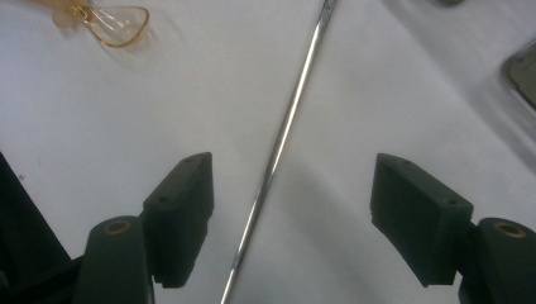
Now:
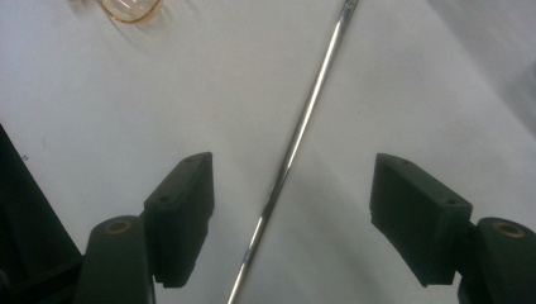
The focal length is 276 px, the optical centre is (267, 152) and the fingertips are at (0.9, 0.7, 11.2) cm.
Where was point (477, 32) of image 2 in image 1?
[441, 42]
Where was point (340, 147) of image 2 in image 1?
[324, 148]
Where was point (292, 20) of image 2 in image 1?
[270, 38]
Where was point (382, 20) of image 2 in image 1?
[354, 34]
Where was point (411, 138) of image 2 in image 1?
[392, 138]
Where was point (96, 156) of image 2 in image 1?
[89, 172]
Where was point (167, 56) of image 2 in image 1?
[154, 75]
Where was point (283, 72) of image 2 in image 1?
[265, 84]
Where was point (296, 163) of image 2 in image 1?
[281, 166]
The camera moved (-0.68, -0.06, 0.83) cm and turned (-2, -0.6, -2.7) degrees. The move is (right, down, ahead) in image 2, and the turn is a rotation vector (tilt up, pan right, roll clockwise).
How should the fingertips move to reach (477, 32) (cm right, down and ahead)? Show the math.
In image 1: (441, 42)
Lens distortion: small
Without the rotation = (441, 42) rotated by (2, 0.6, 2.7) degrees = (453, 39)
Shift in x = 453 - 477 = -24 px
Pixels from centre = 453 - 267 = 186 px
Depth = (focal length × move right - pixels from centre × move ahead) / shift = (276 × (-0.68) - 186 × 0.83) / (-24) = (-187.68 - 154.38) / (-24) = -342.06 / (-24) = 14.3 cm
Right of the camera = (x - centre x) × depth / focal length = (477 - 267) × 14.3 / 276 = 10.9 cm
Down from the camera = (y - centre y) × depth / focal length = (32 - 152) × 14.3 / 276 = -6.2 cm
Offset = (right, down, depth) - fingertips = (10.9, -6.2, 14.3) - (0.9, 0.7, 11.2) = (10.0, -6.9, 3.1) cm
Between the fingers? no
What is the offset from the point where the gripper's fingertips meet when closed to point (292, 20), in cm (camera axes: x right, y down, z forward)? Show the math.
In image 1: (270, 38)
Lens distortion: small
Without the rotation = (270, 38) rotated by (2, 0.6, 2.7) degrees = (279, 27)
Shift in x = 279 - 292 = -13 px
Pixels from centre = 279 - 267 = 12 px
Depth = (focal length × move right - pixels from centre × move ahead) / shift = (276 × (-0.68) - 12 × 0.83) / (-13) = (-187.68 - 9.96) / (-13) = -197.64 / (-13) = 15.2 cm
Right of the camera = (x - centre x) × depth / focal length = (292 - 267) × 15.2 / 276 = 1.4 cm
Down from the camera = (y - centre y) × depth / focal length = (20 - 152) × 15.2 / 276 = -7.3 cm
Offset = (right, down, depth) - fingertips = (1.4, -7.3, 15.2) - (0.9, 0.7, 11.2) = (0.5, -8.0, 4.0) cm
Between the fingers? no
